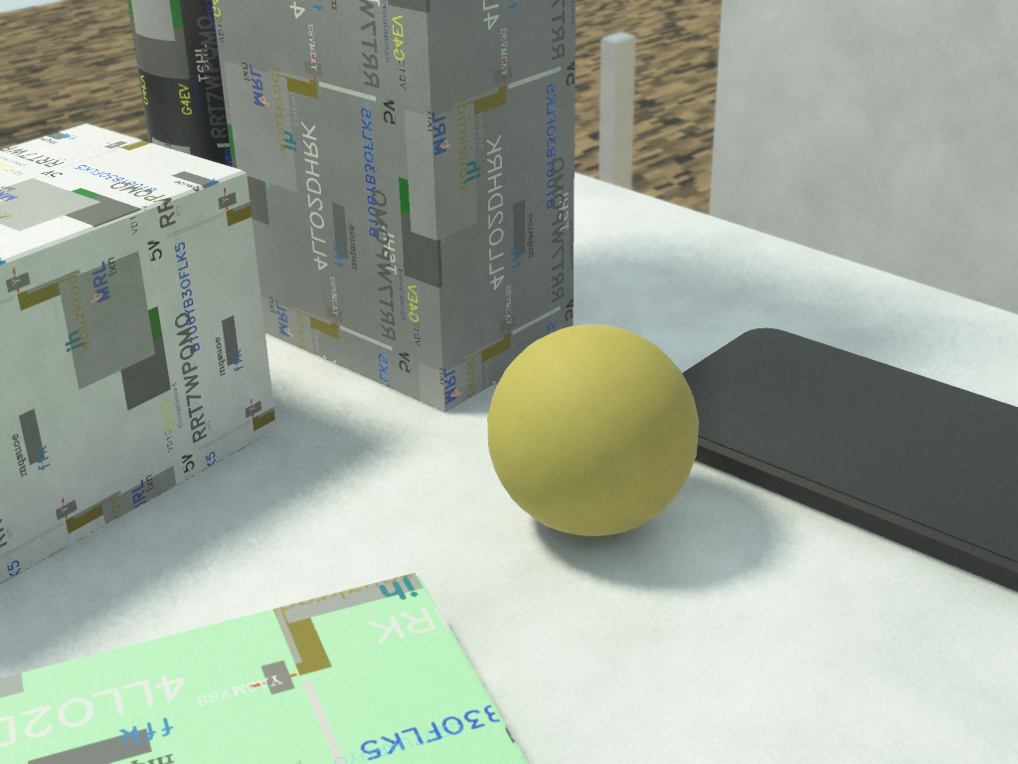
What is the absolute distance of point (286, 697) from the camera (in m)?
0.28

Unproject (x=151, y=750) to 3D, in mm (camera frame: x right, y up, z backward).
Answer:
(-71, -73, -267)

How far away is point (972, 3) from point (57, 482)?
0.60 meters

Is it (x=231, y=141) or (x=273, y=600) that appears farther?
(x=231, y=141)

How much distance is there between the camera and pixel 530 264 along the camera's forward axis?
0.42 m

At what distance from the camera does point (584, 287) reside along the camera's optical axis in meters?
0.49

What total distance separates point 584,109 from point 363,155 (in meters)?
3.38

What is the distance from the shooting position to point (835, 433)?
0.38 metres

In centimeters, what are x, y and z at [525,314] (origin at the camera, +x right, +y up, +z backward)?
(0.5, 2.1, -42.4)

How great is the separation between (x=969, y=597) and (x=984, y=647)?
18 mm

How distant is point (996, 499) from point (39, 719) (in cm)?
23.8

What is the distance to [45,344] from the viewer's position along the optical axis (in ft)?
1.07

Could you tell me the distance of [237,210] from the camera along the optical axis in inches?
14.29

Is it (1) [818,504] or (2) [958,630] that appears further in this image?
(1) [818,504]

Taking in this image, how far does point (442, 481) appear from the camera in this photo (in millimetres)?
375

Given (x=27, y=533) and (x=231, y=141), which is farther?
(x=231, y=141)

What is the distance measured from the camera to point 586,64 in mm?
4085

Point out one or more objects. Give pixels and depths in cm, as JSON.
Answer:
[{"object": "ball", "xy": [593, 430], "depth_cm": 31.9}]
